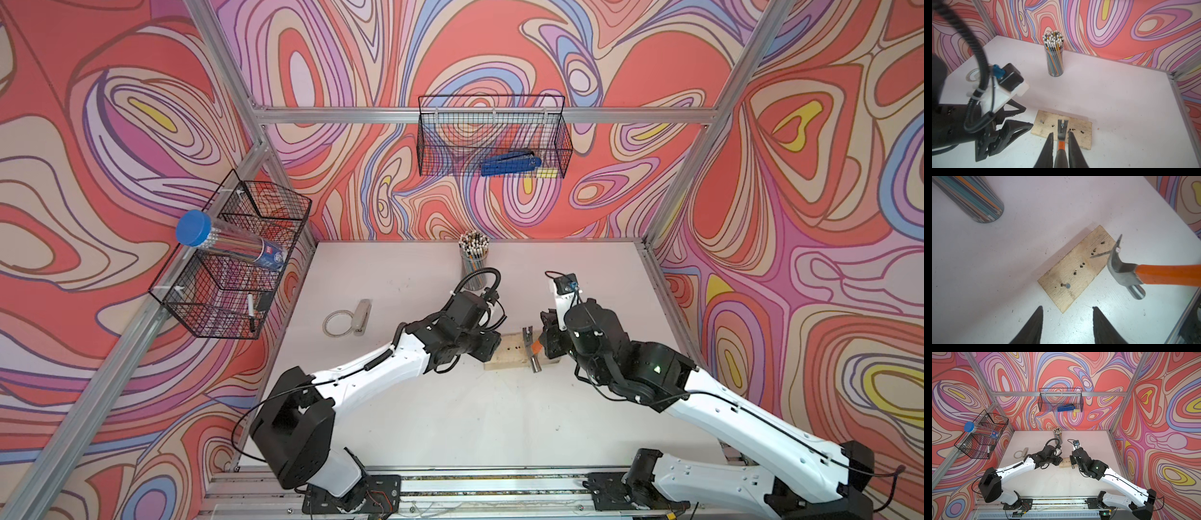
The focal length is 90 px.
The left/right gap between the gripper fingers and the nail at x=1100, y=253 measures 8.0 cm right.
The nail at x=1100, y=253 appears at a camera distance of 22.4 cm.
